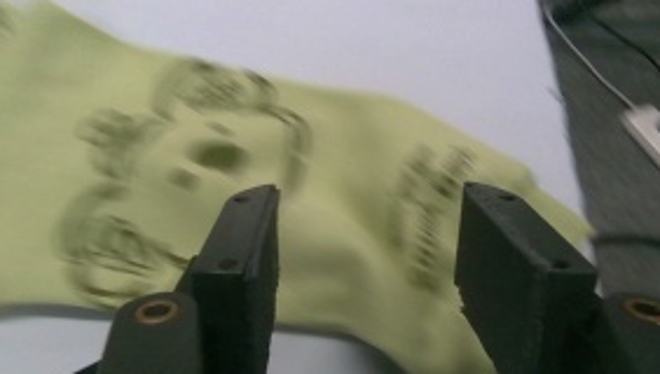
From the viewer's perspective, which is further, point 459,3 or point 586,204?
point 586,204

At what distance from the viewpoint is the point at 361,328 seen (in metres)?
0.121

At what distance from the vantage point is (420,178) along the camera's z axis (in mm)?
144

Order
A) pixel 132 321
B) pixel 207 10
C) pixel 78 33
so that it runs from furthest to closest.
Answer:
pixel 207 10, pixel 78 33, pixel 132 321

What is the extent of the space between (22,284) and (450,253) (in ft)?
0.378

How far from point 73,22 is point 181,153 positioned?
0.076 m

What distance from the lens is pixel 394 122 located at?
0.165m

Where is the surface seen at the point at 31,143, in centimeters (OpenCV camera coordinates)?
(-9.7, -1.4, 16.3)

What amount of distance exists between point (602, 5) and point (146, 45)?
4.065ft

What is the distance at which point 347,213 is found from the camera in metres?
0.144

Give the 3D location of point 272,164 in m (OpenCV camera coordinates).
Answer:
(-0.018, -0.007, 0.163)

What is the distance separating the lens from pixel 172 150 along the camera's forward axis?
0.162 m

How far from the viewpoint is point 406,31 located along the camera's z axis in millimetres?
204

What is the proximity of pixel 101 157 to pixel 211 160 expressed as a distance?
0.116ft

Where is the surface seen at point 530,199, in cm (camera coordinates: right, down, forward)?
(5.8, 0.4, 14.9)

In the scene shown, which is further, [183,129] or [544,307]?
[183,129]

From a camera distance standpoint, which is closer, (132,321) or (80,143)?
(132,321)

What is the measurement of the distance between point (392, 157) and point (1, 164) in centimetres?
12.2

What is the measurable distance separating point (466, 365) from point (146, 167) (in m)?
0.108

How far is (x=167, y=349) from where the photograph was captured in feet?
0.201

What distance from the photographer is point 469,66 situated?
0.193m

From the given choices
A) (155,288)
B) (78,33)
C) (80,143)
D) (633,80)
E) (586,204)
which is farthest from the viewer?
(633,80)

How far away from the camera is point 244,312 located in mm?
72
